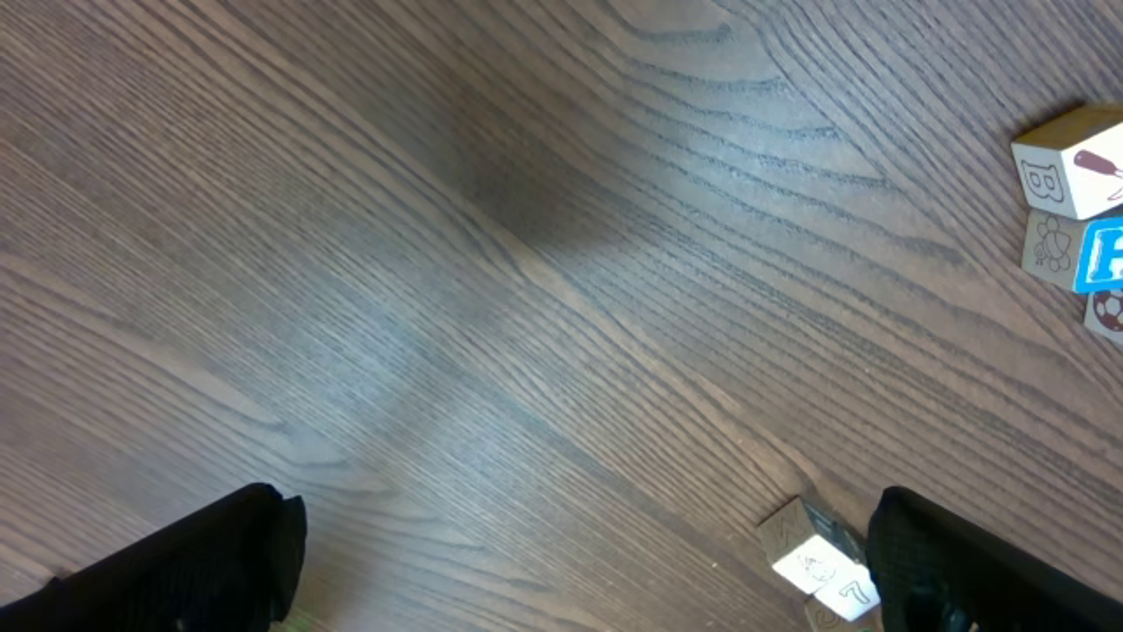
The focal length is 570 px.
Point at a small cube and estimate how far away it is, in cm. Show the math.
Position in the image: (1071, 151)
Opposite edges: (1067, 114), (1067, 216)
Apparent size = 216 - 114 = 102 px
Actual size ≈ 4.0 cm
Distance = focal length × actual size / apparent size = 570 × 4.0 / 102 = 22.4 cm
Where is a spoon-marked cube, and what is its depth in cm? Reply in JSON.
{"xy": [813, 550], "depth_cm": 28.3}
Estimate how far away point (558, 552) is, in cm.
33.2
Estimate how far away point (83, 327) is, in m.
0.289
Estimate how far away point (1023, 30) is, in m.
0.218
